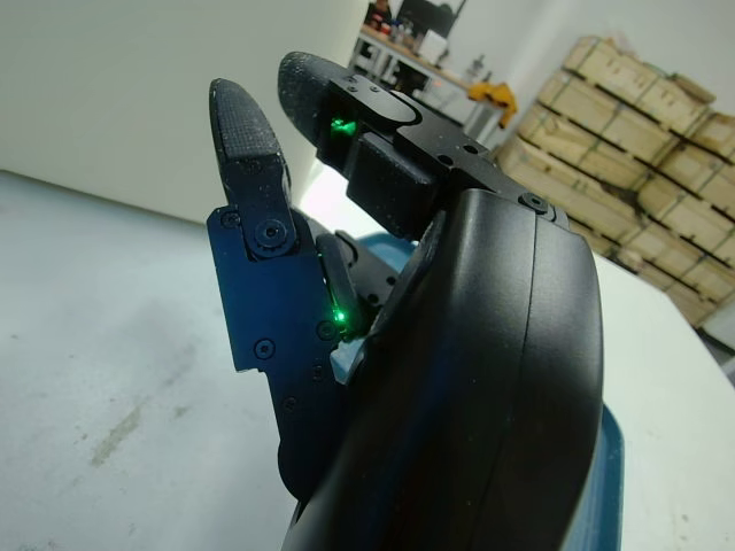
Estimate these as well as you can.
Quick one: depth of the spot at x=628, y=31, in metres? Roughly is fine. Leave out the unit.
Answer:
2.8
What's the camera depth reading for the spot at x=657, y=225, in metres? Roughly is fine. Leave out the unit.
Answer:
2.7
the depth at the spot at x=601, y=227, in metres? Roughly is fine. Leave out the unit.
Answer:
2.8
How far from the camera would you say the spot at x=654, y=138 is, in metres? Roughly is fine. Leave out the unit.
Answer:
2.8
Which one is closer up, the spot at x=285, y=215 or the spot at x=117, y=350?
Answer:
spot at x=285, y=215
Can you measure the spot at x=657, y=225 to the spot at x=285, y=215, in metres? Roughly is fine. Leave out the unit.
Answer:
3.5
